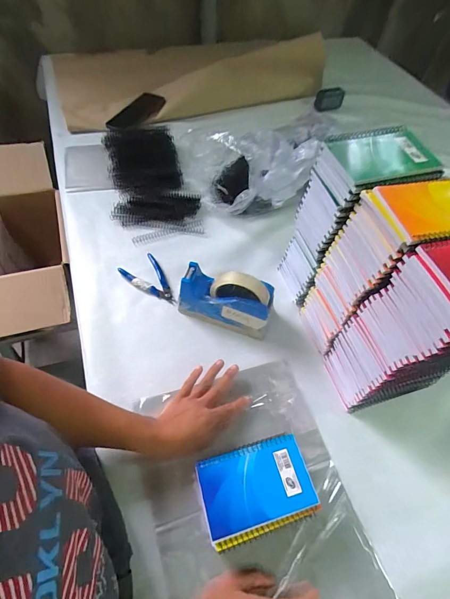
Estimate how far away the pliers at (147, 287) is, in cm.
61.0
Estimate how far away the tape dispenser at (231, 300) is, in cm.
54.3
